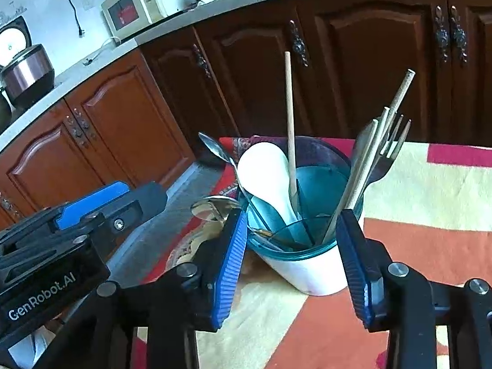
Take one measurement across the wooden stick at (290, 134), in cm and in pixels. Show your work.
True size ≈ 16.2 cm
Edges: (286, 51), (294, 210)
Size in pixels = √((294 - 286)² + (210 - 51)²) = 159 px
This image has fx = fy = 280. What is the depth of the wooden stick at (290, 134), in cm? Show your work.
Depth = focal length × true size / size in pixels = 280 × 16.2 / 159 = 28.5 cm
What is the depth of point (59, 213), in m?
0.127
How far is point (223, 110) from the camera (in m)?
1.089
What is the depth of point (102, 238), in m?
0.099
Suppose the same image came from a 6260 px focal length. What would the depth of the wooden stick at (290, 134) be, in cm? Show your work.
Depth = focal length × true size / size in pixels = 6260 × 16.2 / 159 = 637.8 cm
